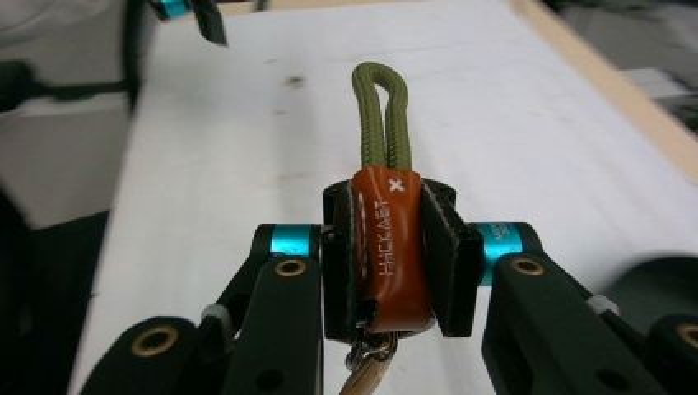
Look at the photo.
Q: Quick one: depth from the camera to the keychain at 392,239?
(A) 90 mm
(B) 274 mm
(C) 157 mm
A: (A)
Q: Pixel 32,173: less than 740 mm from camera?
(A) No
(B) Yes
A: (A)
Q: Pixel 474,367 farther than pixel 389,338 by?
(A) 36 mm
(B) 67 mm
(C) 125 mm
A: (C)
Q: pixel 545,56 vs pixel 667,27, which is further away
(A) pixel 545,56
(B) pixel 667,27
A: (B)
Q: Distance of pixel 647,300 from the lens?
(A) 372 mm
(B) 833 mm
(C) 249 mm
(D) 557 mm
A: (C)
